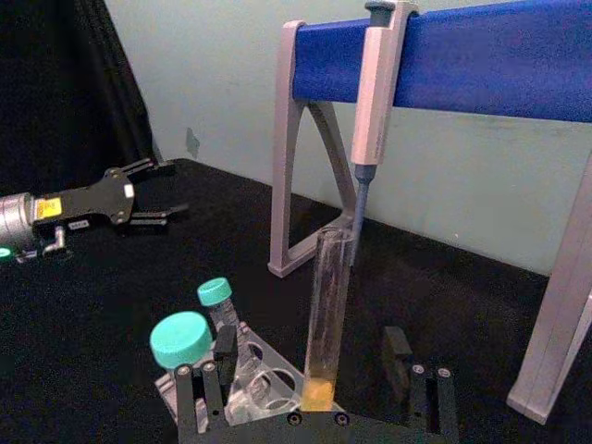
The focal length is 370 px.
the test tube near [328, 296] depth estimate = 18.3 cm.
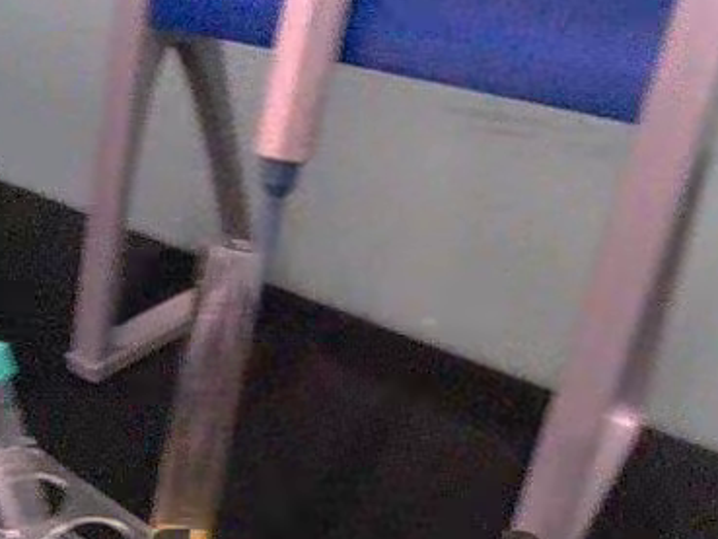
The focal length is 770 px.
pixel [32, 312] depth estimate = 52.1 cm.
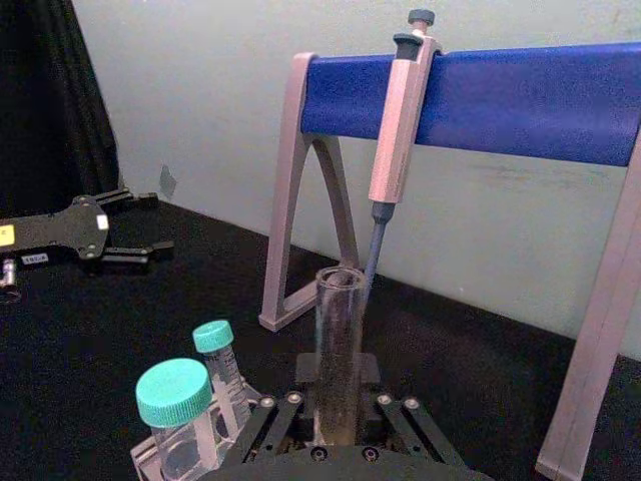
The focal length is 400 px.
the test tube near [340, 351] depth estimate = 13.5 cm.
